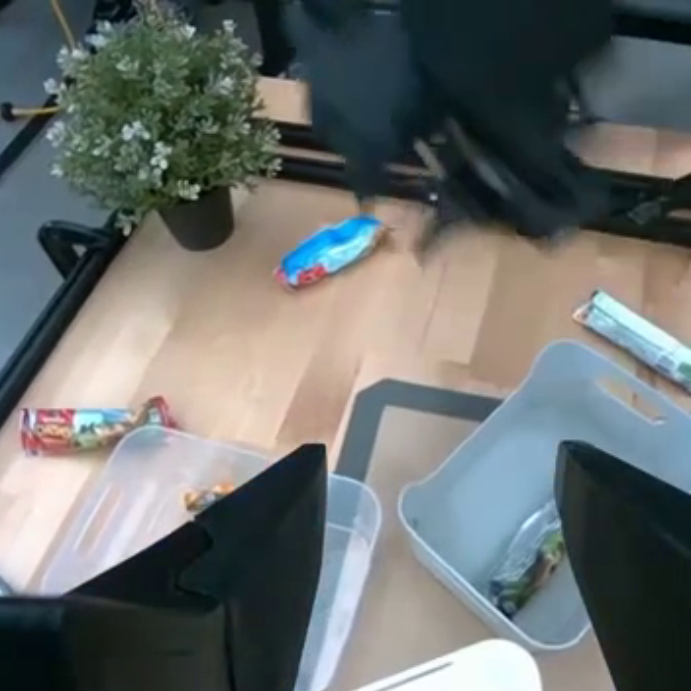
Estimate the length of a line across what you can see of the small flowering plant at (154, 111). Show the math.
Real span ≈ 18.4 cm
Opposite edges: (58, 148), (256, 73)
Span in the image = √((256 − 58)² + (148 − 73)²) = 212 px
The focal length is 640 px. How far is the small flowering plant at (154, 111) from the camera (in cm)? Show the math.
Distance from the camera = focal length × real span ÷ span in the image = 640 × 18.4 ÷ 212 = 55.5 cm
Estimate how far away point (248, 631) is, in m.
0.07
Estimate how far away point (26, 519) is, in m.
0.51
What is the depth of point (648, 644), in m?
0.07
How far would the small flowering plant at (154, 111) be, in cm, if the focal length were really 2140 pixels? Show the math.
Distance from the camera = focal length × real span ÷ span in the image = 2140 × 18.4 ÷ 212 = 185.7 cm
